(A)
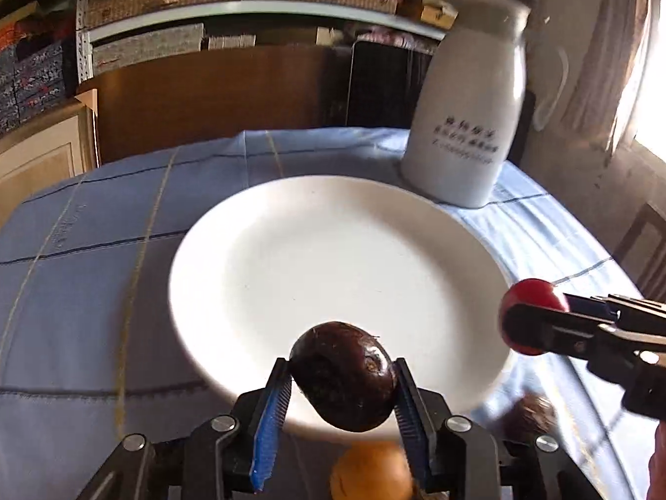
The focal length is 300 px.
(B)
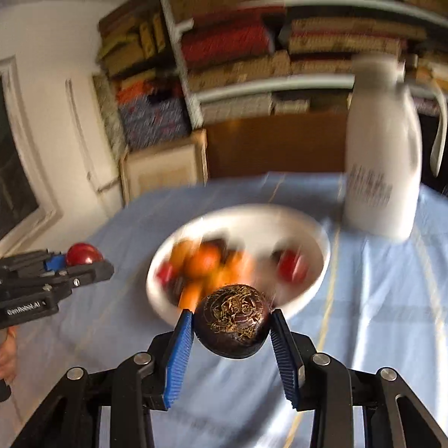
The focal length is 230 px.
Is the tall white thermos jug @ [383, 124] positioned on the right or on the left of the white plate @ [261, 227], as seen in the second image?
Right
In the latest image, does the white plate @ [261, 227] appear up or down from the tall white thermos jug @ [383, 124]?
Down
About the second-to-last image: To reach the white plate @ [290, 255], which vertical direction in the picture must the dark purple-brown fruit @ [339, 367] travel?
Up
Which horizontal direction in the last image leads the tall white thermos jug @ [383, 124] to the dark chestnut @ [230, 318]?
Left
